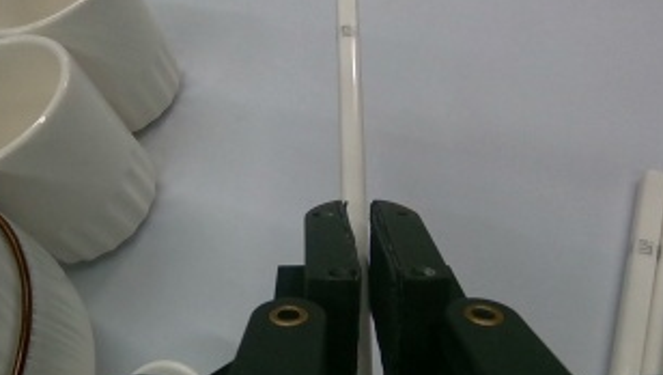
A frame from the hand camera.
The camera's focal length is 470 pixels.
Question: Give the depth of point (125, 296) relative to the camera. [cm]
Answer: About 18.3 centimeters.

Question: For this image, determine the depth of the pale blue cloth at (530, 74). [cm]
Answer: Roughly 21.1 centimeters from the viewpoint.

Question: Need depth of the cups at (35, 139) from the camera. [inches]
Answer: About 5.6 inches from the camera.

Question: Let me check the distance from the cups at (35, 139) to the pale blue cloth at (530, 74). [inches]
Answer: Roughly 7.7 inches in a straight line.

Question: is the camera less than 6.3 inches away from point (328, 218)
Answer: Yes

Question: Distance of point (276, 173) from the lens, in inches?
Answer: Maybe 8.0 inches.

